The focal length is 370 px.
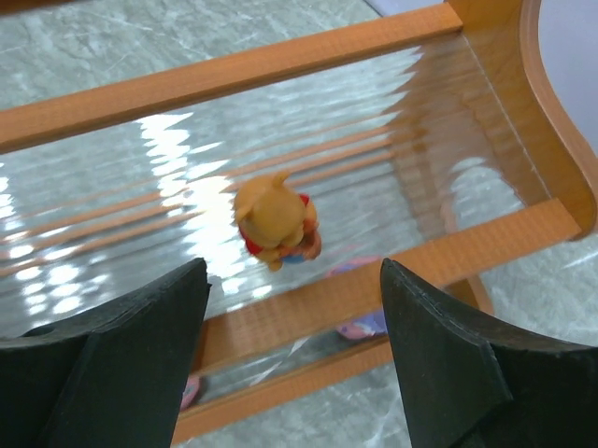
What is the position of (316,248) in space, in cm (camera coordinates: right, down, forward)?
(0.4, 1.1, 15.0)

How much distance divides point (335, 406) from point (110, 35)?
0.421 meters

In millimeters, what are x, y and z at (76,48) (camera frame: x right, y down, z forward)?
(-236, -179, 373)

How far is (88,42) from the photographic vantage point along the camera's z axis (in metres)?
0.376

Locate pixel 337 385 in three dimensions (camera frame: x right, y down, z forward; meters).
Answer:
(0.025, 0.130, 0.290)

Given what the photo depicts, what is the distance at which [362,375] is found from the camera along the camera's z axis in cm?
29.4

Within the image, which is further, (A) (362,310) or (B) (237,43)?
(B) (237,43)

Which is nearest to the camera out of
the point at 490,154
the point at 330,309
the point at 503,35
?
the point at 330,309

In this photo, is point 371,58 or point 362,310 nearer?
point 362,310

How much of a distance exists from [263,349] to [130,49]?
36.3 centimetres

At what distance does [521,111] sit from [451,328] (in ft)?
0.506

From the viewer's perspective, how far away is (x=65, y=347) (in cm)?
6.3

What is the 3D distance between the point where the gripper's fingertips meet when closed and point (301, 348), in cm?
16.9

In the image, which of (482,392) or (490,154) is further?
(490,154)

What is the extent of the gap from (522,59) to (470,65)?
35 millimetres

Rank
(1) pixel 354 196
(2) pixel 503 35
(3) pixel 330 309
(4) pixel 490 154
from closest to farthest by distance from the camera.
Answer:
(3) pixel 330 309 → (2) pixel 503 35 → (4) pixel 490 154 → (1) pixel 354 196

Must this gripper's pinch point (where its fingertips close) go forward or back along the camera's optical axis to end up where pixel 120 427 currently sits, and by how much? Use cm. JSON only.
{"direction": "back", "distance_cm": 6.8}

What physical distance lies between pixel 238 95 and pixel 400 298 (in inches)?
5.12

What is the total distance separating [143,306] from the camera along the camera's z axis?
3.66 inches

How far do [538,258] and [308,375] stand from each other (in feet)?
0.769

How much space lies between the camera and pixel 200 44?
383 mm

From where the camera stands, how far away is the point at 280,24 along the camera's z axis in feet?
1.299

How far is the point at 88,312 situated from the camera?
0.296ft

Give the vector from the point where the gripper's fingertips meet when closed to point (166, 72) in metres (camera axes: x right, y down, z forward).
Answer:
(-0.064, -0.093, 0.032)

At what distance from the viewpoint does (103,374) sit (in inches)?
2.90

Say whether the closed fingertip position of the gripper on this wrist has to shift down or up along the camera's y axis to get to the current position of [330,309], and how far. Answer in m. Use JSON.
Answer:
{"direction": "down", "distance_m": 0.018}

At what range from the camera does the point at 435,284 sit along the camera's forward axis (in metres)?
0.160
